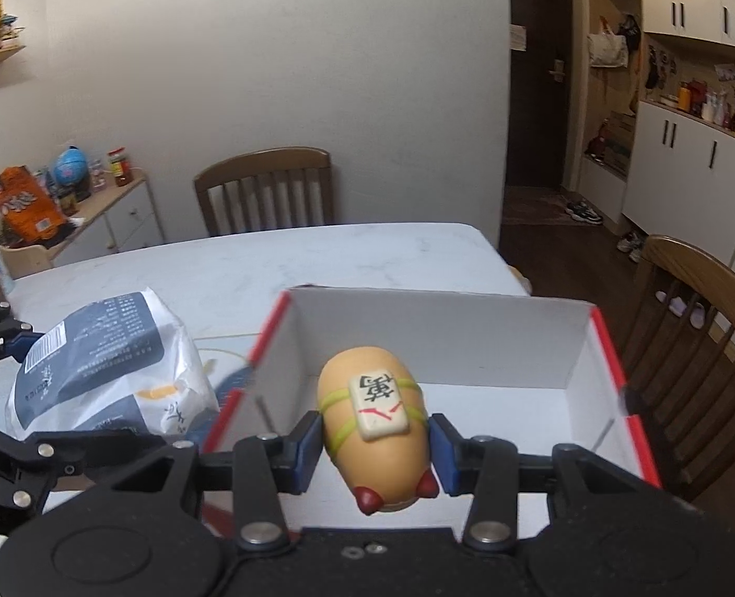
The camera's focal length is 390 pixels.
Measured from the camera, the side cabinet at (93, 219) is 36.1 inches away.
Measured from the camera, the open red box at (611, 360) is 9.9 inches away.
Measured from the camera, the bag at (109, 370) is 5.8 inches away.
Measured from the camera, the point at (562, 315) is 12.2 inches away.
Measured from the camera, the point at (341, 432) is 5.1 inches away.
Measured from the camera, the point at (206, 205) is 46.0 inches away.
